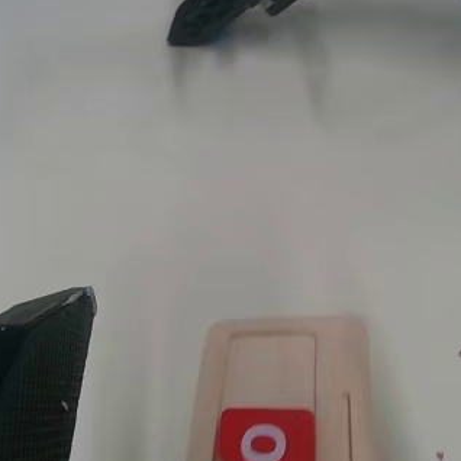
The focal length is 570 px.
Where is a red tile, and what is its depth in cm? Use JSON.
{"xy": [266, 451], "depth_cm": 15.9}
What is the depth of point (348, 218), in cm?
26.5
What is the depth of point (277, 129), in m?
0.32
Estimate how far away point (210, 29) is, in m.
0.37
